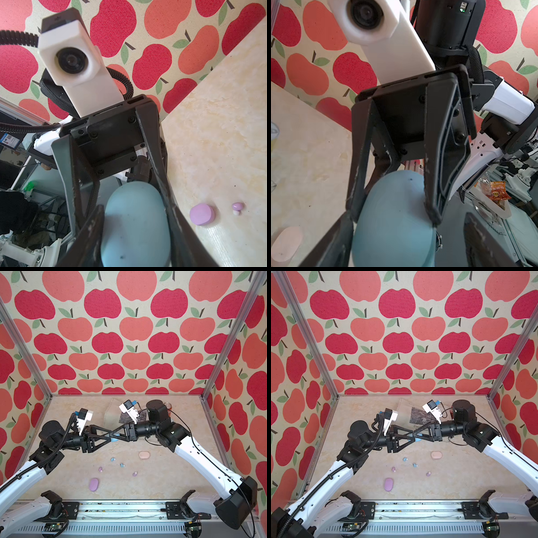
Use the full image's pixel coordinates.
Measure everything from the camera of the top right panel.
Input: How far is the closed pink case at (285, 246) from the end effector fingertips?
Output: 360 mm
